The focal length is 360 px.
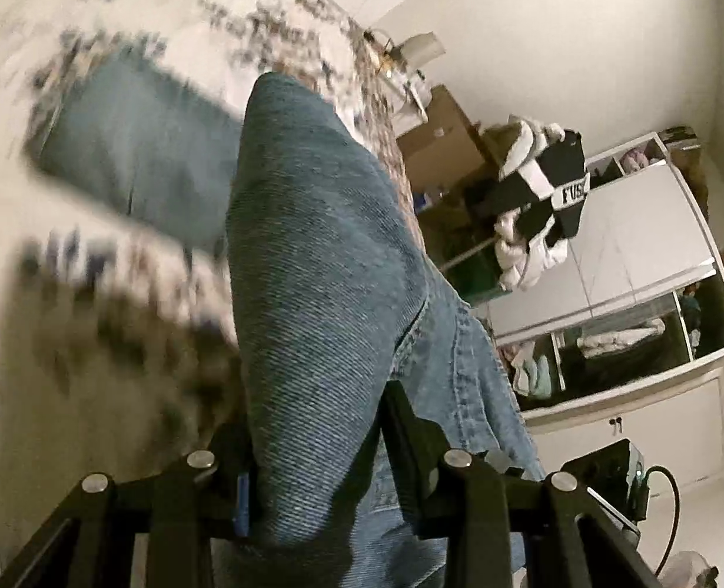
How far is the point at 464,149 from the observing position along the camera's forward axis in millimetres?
1894

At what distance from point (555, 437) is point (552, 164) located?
2.215 metres

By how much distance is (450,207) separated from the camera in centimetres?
232.6

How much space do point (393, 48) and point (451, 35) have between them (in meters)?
0.348

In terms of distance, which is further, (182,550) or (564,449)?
(564,449)

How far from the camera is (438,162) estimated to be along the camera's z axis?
200.2 cm

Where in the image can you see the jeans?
(324, 261)

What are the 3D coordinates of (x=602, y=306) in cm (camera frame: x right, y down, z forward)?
(174.9, 8.3, 219.9)

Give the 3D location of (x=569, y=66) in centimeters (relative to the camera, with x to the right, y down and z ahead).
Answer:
(140.3, -148.6, 173.4)

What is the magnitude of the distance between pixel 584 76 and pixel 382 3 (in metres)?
1.483

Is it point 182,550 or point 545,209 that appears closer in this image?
point 182,550

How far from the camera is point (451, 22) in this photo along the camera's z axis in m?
1.528

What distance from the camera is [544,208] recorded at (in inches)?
64.16

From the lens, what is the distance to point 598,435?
2349 millimetres

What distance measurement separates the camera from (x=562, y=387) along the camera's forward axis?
2.321m

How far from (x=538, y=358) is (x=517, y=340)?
0.227 m

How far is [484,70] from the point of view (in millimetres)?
1833

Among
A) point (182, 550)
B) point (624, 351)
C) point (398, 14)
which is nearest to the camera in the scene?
point (182, 550)
